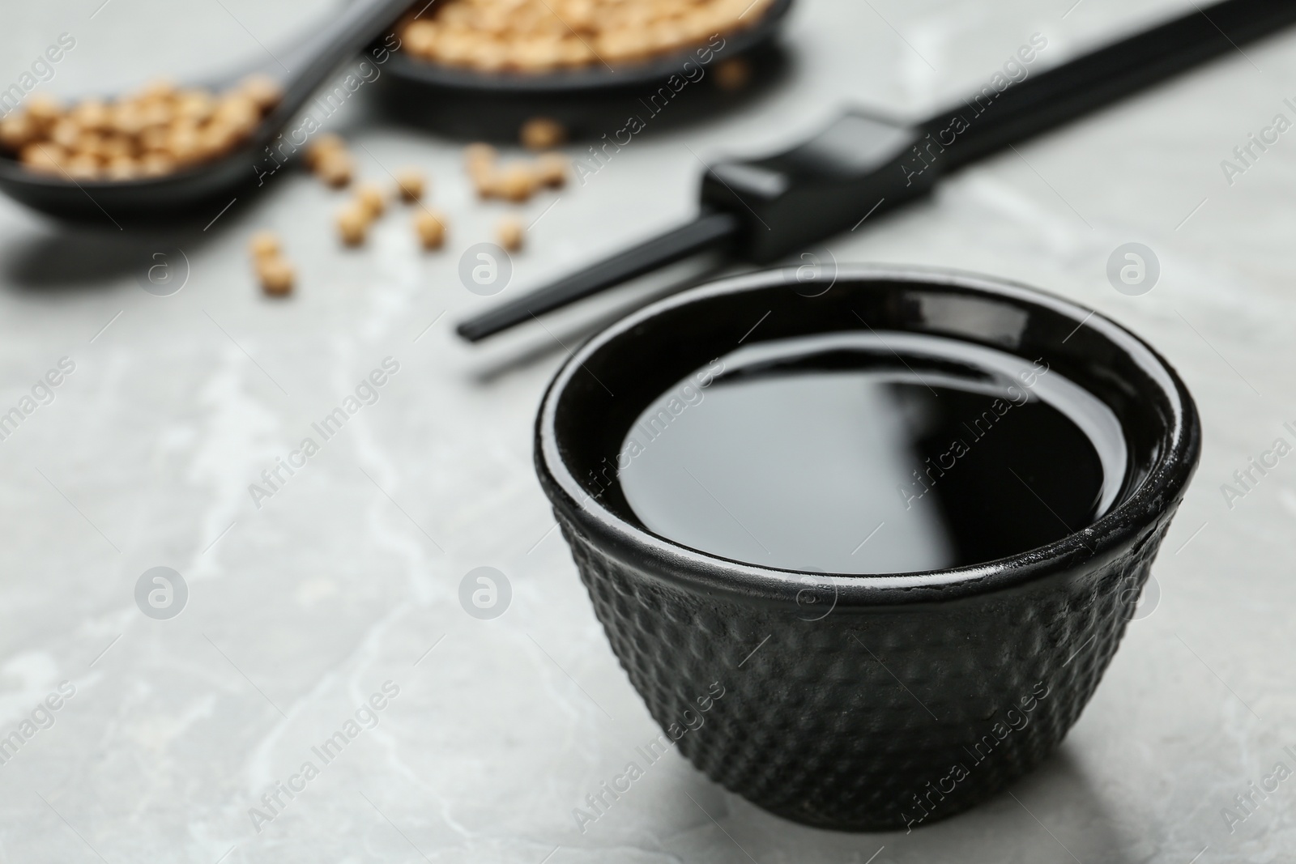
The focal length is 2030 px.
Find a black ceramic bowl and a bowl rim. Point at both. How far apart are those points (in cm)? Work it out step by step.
Black ceramic bowl: pixel (883, 640), depth ≈ 22.6 cm
Bowl rim: pixel (883, 585), depth ≈ 22.1 cm
Offset across the image ≈ 0.7 cm
Depth offset = 22.6 - 22.1 = 0.5 cm
Distance = √(offset across the image² + depth offset²) = √(0.7² + 0.5²) = 0.9 cm
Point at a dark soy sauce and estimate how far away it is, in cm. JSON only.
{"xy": [872, 453], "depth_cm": 26.4}
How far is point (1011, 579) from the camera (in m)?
0.221
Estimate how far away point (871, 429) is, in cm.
26.9
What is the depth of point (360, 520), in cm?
34.4
